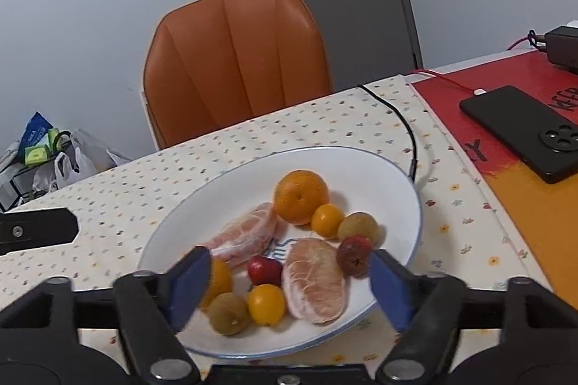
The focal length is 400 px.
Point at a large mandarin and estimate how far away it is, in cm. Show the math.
Location: (300, 197)
Opposite edges: (280, 217), (318, 175)
Span in the image = sqrt((318 - 280)^2 + (217 - 175)^2) = 57 px
Physical span ≈ 4.4 cm
Depth = focal length * physical span / span in the image = 400 * 4.4 / 57 = 30.9 cm
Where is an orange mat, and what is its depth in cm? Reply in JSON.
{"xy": [570, 225], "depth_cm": 22.6}
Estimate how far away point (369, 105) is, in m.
0.476
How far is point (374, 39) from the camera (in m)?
1.871
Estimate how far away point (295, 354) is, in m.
0.219
